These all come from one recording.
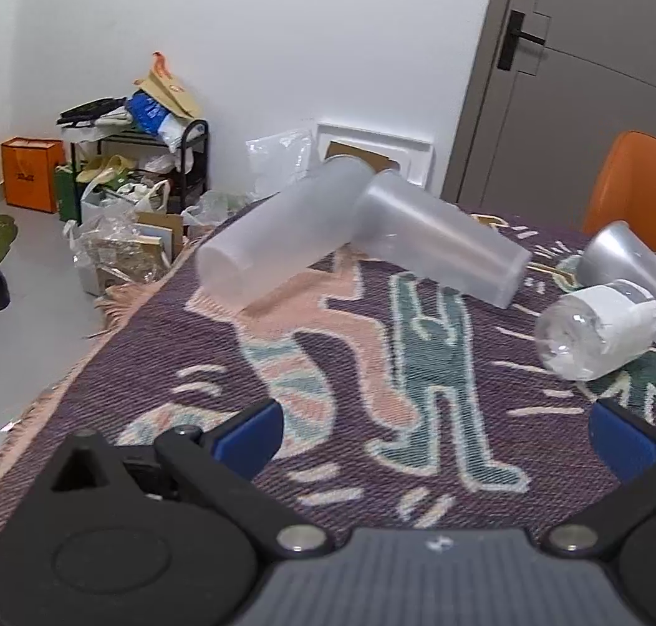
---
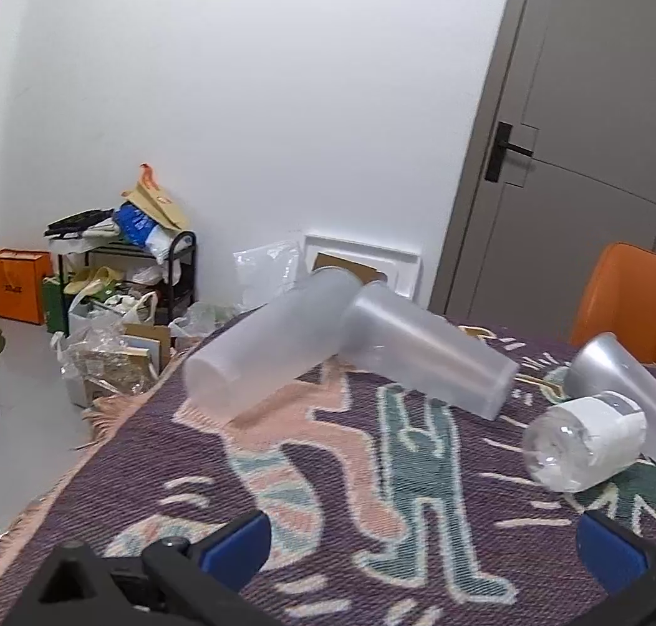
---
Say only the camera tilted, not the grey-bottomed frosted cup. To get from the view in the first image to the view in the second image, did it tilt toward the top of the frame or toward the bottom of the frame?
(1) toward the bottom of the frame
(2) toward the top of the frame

2

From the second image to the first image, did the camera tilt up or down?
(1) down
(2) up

1

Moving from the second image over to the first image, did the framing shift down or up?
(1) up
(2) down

2

